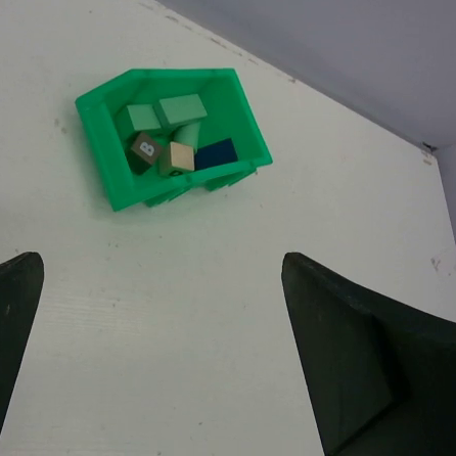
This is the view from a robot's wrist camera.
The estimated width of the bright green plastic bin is 12.3cm.
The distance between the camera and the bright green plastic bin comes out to 45.9cm.
